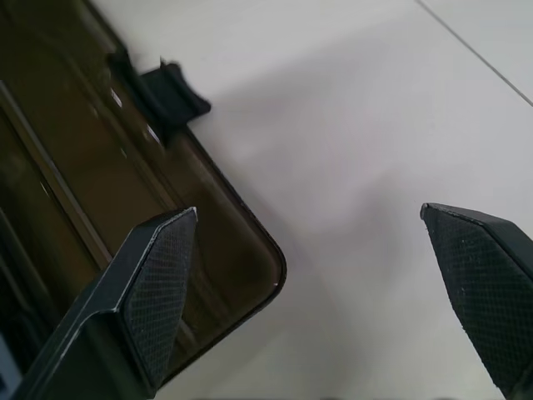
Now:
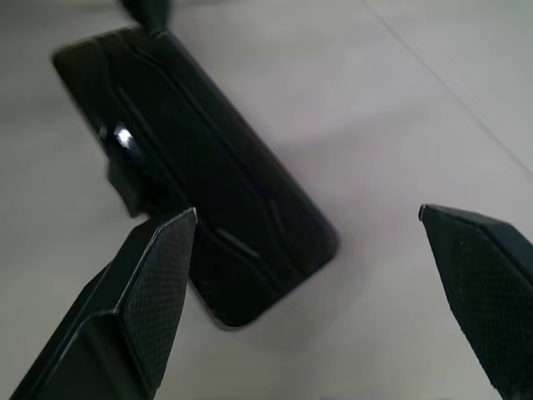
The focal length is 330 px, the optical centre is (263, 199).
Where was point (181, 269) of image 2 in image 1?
on the gripper
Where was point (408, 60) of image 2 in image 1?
out of view
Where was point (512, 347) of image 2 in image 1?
on the gripper
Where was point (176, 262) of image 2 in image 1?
on the gripper
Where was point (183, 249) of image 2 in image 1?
on the gripper
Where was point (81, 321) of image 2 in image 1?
on the gripper
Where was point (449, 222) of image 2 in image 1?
on the gripper
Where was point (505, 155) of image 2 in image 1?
out of view
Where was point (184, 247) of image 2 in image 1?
on the gripper
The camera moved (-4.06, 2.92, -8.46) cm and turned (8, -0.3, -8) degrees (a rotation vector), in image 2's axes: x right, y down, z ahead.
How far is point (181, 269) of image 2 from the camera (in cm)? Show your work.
Same point in image 1: it moves with the camera, so can't triangulate
Depth ≈ 8.7 cm
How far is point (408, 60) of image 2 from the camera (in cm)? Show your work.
Same point in image 1: out of view, so can't triangulate
Depth ≈ 28.8 cm
